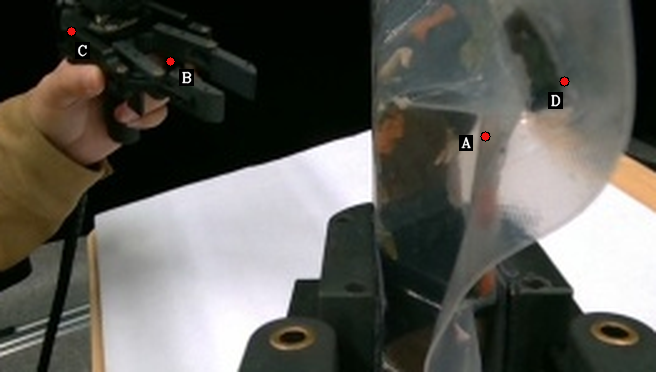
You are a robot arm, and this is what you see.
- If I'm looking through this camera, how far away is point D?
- 3.0 in.
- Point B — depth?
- 17.1 in.
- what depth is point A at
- 3.1 in.
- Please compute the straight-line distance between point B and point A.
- 15.6 in.
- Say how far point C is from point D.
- 15.6 in.
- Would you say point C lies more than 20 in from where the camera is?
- No.
